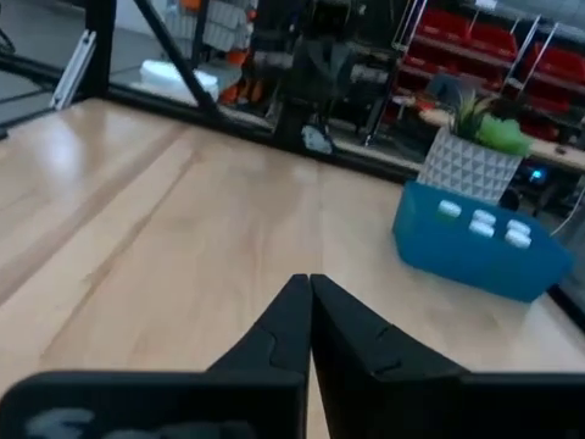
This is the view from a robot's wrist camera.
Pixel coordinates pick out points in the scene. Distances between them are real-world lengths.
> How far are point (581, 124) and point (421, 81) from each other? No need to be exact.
approx. 139 cm
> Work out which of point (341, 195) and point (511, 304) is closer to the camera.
point (511, 304)
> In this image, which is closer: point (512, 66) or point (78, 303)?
point (78, 303)
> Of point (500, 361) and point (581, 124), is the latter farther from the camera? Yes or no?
yes
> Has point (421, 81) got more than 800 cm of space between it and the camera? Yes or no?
no
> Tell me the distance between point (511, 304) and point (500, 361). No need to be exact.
approx. 12 cm
